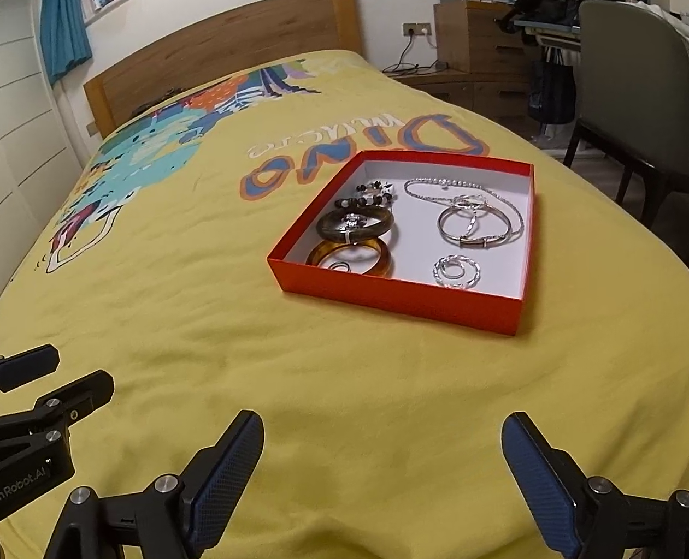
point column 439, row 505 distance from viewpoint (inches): 5.5
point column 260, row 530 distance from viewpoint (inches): 5.6
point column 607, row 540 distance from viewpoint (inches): 1.4
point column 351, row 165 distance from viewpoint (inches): 14.9
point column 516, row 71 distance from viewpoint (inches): 54.3
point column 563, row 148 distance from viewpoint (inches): 58.1
